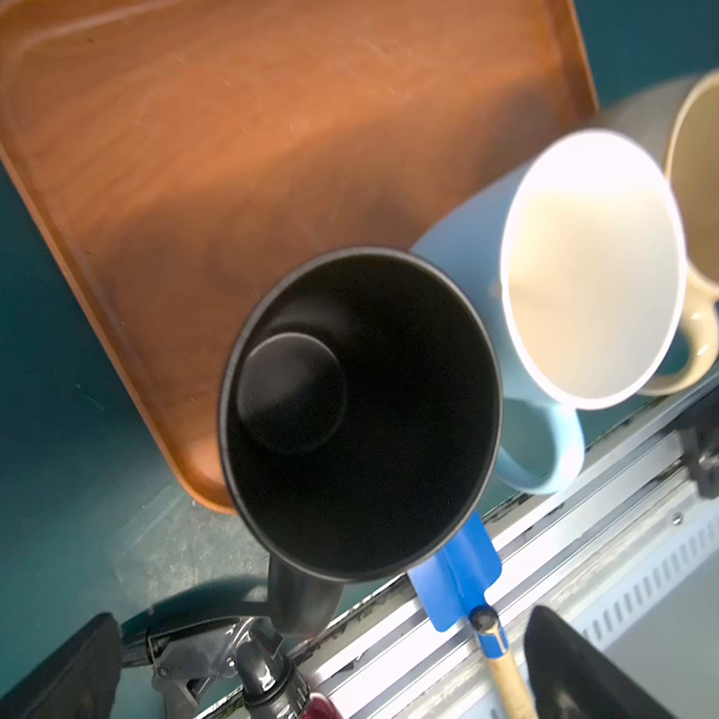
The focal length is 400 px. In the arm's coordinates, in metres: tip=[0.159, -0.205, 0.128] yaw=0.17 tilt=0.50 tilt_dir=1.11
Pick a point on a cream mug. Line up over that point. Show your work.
Cream mug: at (706, 123)
Spot straight below the gripper: (246, 485)
Offset right in the picture ≈ 0.200 m
Offset up in the picture ≈ 0.159 m
Picture right, in the arm's axes = (cos(yaw), sin(yaw)) = (cos(0.17), sin(0.17)) = (0.986, 0.169)
Picture up, in the arm's axes = (-sin(yaw), cos(yaw)) = (-0.169, 0.986)
Move = offset right · picture right + offset up · picture up = 0.200 · (0.986, 0.169) + 0.159 · (-0.169, 0.986) = (0.170, 0.191) m
New position = tip + move = (0.159, -0.205) + (0.170, 0.191) = (0.329, -0.014) m
Length of the move = √(0.170² + 0.191²) = 0.256 m
Lined up before moving (within 0.02 m)? 0.256 ≥ 0.02, so no
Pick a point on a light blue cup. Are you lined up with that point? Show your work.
Light blue cup: at (562, 248)
Spot straight below the gripper: (246, 485)
Offset right in the picture ≈ 0.124 m
Offset up in the picture ≈ 0.101 m
Picture right, in the arm's axes = (cos(yaw), sin(yaw)) = (cos(0.17), sin(0.17)) = (0.986, 0.169)
Picture up, in the arm's axes = (-sin(yaw), cos(yaw)) = (-0.169, 0.986)
Move = offset right · picture right + offset up · picture up = 0.124 · (0.986, 0.169) + 0.101 · (-0.169, 0.986) = (0.105, 0.121) m
New position = tip + move = (0.159, -0.205) + (0.105, 0.121) = (0.264, -0.084) m
Length of the move = √(0.105² + 0.121²) = 0.160 m
Lined up (within 0.02 m)? 0.160 ≥ 0.02, so no
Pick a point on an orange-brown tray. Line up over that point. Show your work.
Orange-brown tray: at (214, 138)
Spot straight below the gripper: (246, 485)
Offset right in the picture ≈ -0.013 m
Offset up in the picture ≈ 0.153 m
Picture right, in the arm's axes = (cos(yaw), sin(yaw)) = (cos(0.17), sin(0.17)) = (0.986, 0.169)
Picture up, in the arm's axes = (-sin(yaw), cos(yaw)) = (-0.169, 0.986)
Move = offset right · picture right + offset up · picture up = -0.013 · (0.986, 0.169) + 0.153 · (-0.169, 0.986) = (-0.039, 0.149) m
New position = tip + move = (0.159, -0.205) + (-0.039, 0.149) = (0.120, -0.056) m
Length of the move = √((-0.039)² + 0.149²) = 0.154 m
Lined up before moving (within 0.02 m)? 0.154 ≥ 0.02, so no
